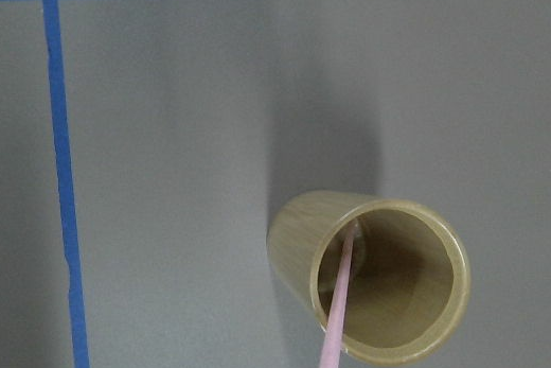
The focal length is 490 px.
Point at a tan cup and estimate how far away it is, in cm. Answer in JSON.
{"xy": [410, 275], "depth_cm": 28.4}
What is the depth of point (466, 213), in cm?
37.5
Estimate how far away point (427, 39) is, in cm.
36.3
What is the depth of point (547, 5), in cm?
37.3
